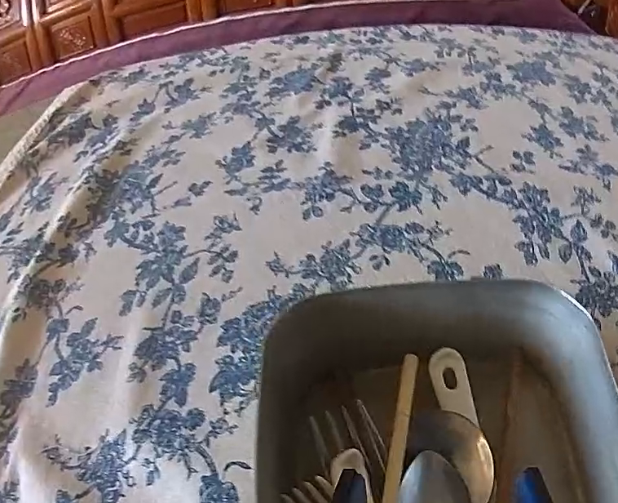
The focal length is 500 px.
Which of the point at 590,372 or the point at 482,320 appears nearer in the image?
the point at 590,372

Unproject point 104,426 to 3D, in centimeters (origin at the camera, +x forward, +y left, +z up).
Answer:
(22.6, 10.6, -7.9)

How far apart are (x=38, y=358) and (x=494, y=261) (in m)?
0.272

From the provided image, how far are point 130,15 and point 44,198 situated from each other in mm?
981

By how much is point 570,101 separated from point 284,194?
276mm

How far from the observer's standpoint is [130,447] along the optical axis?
21.5 centimetres

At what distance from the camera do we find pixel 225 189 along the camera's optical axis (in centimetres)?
35.1

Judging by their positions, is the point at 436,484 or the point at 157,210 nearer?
the point at 436,484

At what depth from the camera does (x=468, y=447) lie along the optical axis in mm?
168

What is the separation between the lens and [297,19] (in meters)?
1.017

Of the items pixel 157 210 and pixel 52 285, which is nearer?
pixel 52 285

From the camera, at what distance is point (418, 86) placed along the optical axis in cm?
43.4

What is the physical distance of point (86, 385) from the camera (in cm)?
24.7

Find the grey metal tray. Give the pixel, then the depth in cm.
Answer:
(607, 394), 14.3 cm

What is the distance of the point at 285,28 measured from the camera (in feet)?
3.192

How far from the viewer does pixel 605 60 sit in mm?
484

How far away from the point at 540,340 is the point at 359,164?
194 millimetres

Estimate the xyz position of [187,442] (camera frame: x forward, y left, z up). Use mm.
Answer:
(212, 59, -82)
